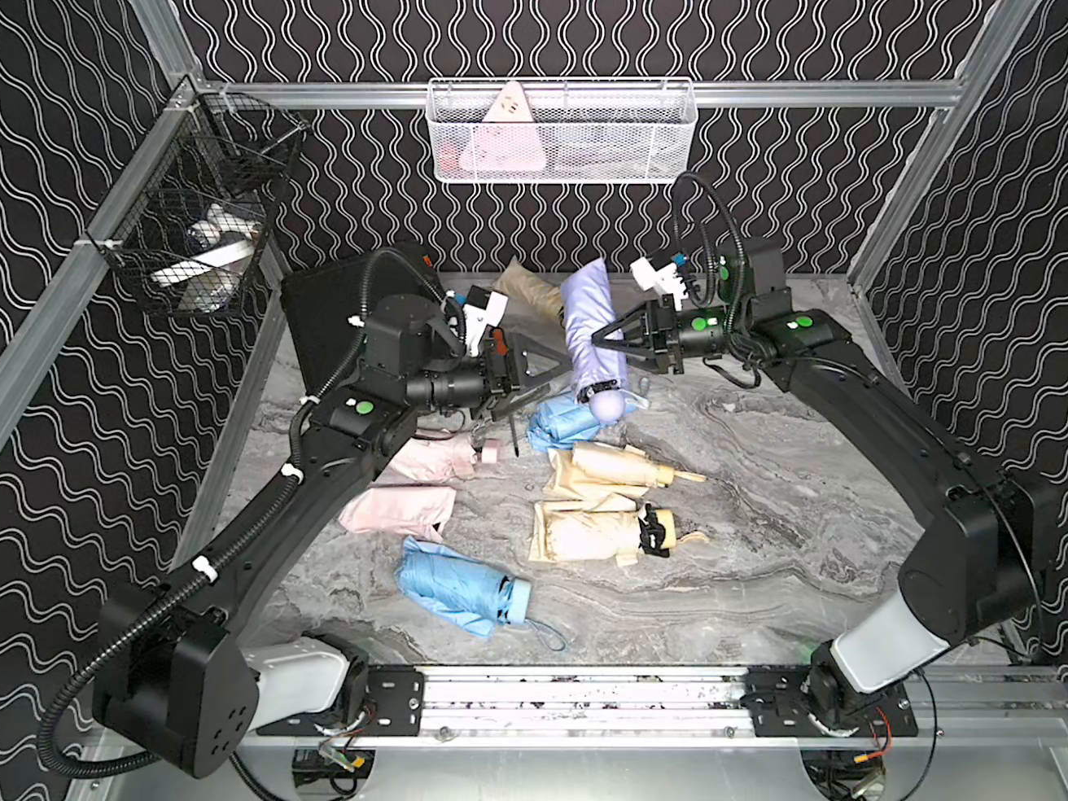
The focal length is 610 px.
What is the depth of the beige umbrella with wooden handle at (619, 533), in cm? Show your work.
Edge pixels: (619, 500), (619, 566)
True size ~ 9.3 cm
Size in pixels = 566 - 500 = 66 px
Depth = focal length * true size / size in pixels = 610 * 9.3 / 66 = 86.0 cm
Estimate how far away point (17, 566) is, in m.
0.643
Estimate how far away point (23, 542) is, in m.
0.643
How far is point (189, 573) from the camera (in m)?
0.429
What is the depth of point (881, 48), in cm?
92.0
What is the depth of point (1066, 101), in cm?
77.6
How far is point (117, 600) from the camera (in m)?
0.411
